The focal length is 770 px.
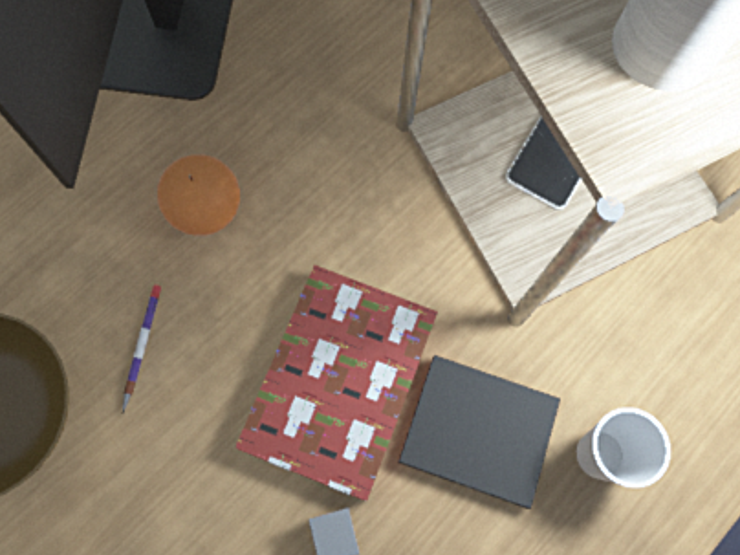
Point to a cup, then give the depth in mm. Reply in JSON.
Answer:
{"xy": [625, 449], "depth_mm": 763}

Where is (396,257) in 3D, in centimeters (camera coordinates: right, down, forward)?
(2.9, -2.1, 82.9)

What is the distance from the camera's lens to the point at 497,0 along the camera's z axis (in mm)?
562

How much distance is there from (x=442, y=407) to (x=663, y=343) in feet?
0.813

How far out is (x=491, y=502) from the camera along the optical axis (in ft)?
2.485

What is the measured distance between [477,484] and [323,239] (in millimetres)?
298

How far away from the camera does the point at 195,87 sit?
87.1 centimetres

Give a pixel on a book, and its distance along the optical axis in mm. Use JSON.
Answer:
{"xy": [337, 381], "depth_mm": 761}

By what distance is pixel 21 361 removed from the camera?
2.549 ft

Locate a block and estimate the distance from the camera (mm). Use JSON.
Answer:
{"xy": [334, 537], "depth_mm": 709}

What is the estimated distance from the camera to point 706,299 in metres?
0.823

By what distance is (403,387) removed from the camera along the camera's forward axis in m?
0.761

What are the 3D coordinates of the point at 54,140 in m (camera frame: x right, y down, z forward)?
(-0.272, -0.118, 0.670)

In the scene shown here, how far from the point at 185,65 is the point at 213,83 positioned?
0.039 m

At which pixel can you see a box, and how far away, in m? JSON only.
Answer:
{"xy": [480, 431], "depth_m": 0.757}

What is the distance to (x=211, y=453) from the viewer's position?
76.5cm

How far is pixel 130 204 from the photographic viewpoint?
83.9 cm
